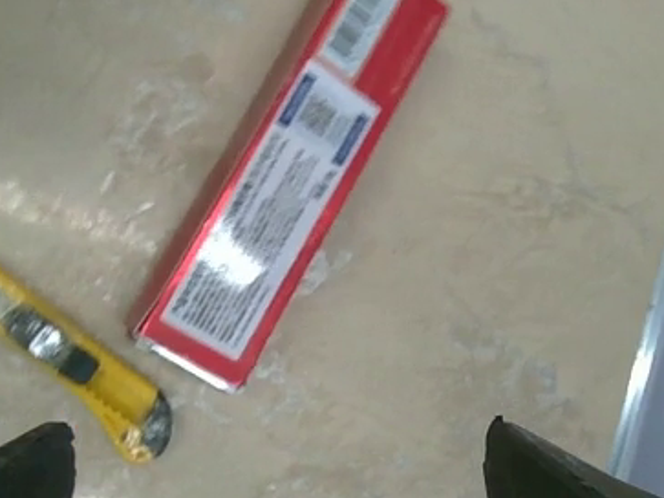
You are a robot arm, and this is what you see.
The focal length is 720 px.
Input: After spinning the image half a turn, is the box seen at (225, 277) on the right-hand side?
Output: Yes
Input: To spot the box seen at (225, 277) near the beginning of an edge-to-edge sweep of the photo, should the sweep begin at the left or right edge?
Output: Left
